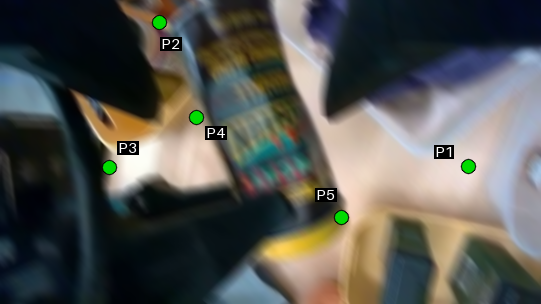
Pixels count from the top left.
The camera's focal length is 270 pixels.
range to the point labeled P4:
36.4 cm
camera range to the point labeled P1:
25.2 cm
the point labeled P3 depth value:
44.4 cm
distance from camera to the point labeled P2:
30.2 cm
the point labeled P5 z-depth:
11.6 cm
